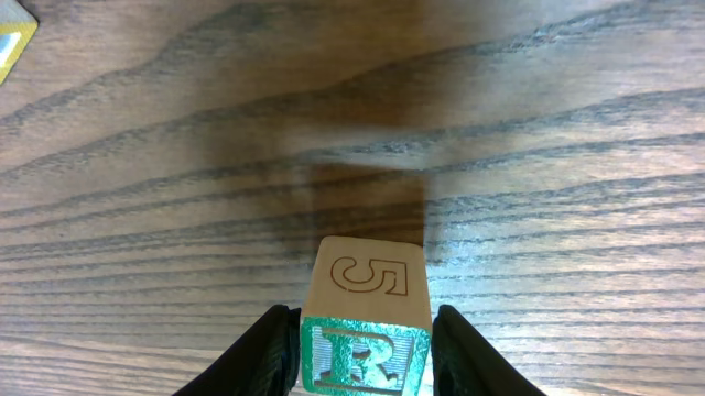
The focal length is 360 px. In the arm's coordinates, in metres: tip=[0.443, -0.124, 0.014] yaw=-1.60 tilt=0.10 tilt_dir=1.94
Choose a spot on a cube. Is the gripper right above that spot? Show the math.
Cube: pixel (366, 315)
Where the gripper would land: (350, 325)
Error right in the picture ≈ 0.005 m
Error up in the picture ≈ 0.013 m
Picture right, in the arm's axes = (cos(yaw), sin(yaw)) = (cos(-1.60), sin(-1.60)) = (-0.029, -1.000)
Picture up, in the arm's axes = (-sin(yaw), cos(yaw)) = (1.000, -0.029)
Move = error right * picture right + error up * picture up = 0.005 * (-0.029, -1.000) + 0.013 * (1.000, -0.029) = (0.013, -0.005) m
New position = tip + move = (0.443, -0.124) + (0.013, -0.005) = (0.456, -0.129) m
Length of the move = sqrt(0.013^2 + (-0.005)^2) = 0.014 m
Lined up (within 0.02 m)? 0.014 < 0.02, so yes
